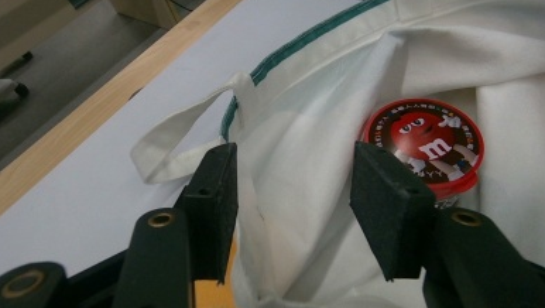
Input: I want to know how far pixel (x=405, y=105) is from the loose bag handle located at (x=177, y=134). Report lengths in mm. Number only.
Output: 157
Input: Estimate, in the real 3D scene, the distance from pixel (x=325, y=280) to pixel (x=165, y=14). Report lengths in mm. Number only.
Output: 1609
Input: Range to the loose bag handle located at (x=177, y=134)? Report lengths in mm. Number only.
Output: 222
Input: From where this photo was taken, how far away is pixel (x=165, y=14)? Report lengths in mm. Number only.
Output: 1498
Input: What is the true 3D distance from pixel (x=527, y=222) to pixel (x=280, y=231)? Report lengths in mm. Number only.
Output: 144
